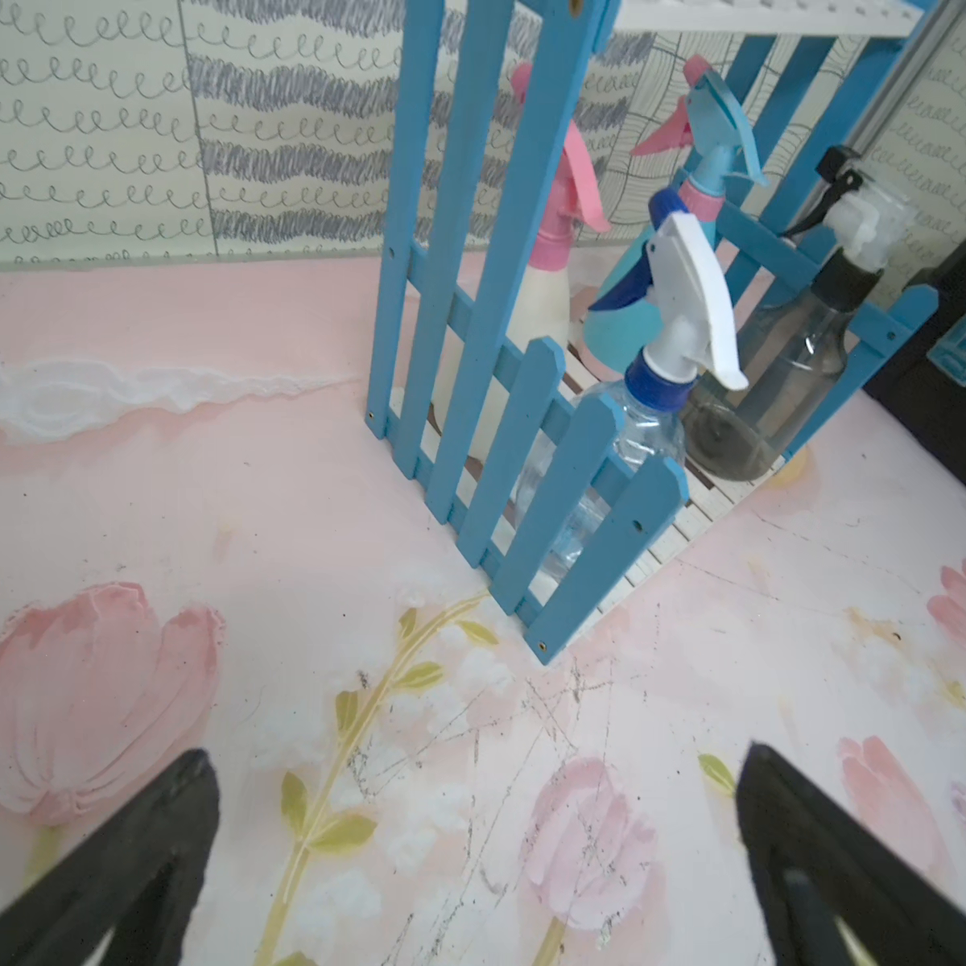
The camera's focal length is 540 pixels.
- Is the light-blue bottle located at column 709, row 125 within a radius of 30 centimetres around the gripper fingertips?
- No
